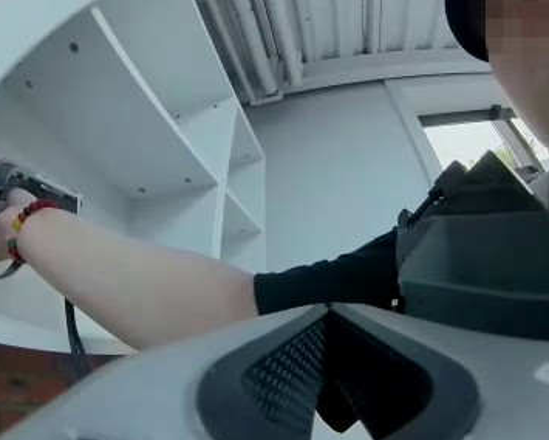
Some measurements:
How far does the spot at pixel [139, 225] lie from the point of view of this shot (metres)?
Approx. 0.534 m
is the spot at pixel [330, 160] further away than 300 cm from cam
No
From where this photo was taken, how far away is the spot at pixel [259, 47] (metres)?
Approx. 1.013 m
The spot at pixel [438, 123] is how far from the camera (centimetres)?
Approx. 140.1 cm
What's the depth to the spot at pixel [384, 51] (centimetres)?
Approx. 130.9 cm
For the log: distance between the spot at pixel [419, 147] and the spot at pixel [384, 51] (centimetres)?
Approx. 86.3 cm
